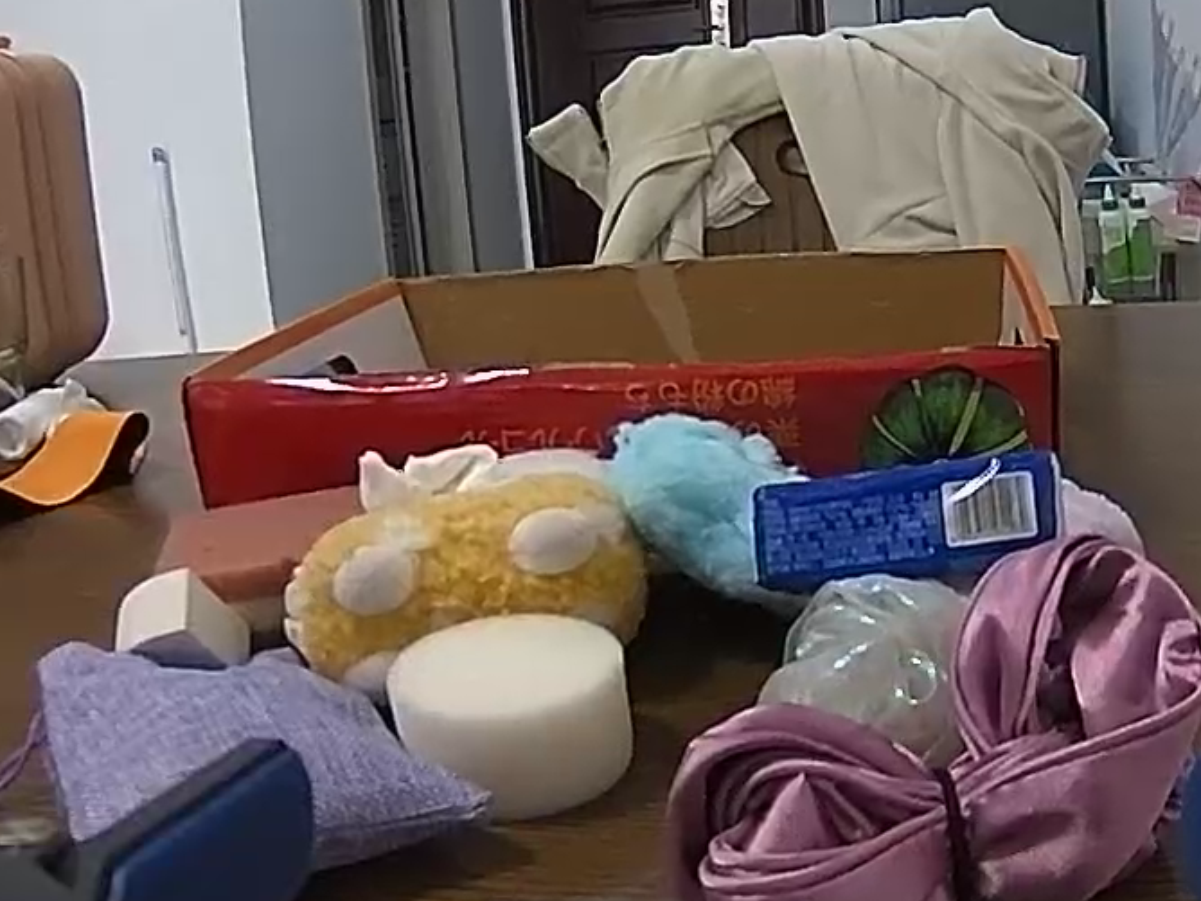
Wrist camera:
I'm trying to tell which is farther from the camera, the purple satin bow seen at (1079,804) or the red cardboard box seen at (626,382). Answer in a sentence. Between the purple satin bow seen at (1079,804) and the red cardboard box seen at (626,382), the greater distance from the camera belongs to the red cardboard box.
between the light blue plush seen at (687,477) and the blue packet seen at (903,520) which is further from camera
Answer in a sentence. Of the light blue plush seen at (687,477) and the blue packet seen at (903,520), the one sitting further away is the light blue plush.
Edge to edge, how wide is the white round sponge seen at (515,711)? Answer in a sentence. The real-world width of the white round sponge seen at (515,711) is close to 56 millimetres.
Measure the red cardboard box seen at (626,382) to the yellow plush toy seen at (470,572), straight line. Answer in a sentence. From the red cardboard box seen at (626,382) to the yellow plush toy seen at (470,572) it is 119 millimetres.
the depth at the yellow plush toy seen at (470,572)? Answer in a sentence. Seen from the camera, the yellow plush toy seen at (470,572) lies at a depth of 364 millimetres.
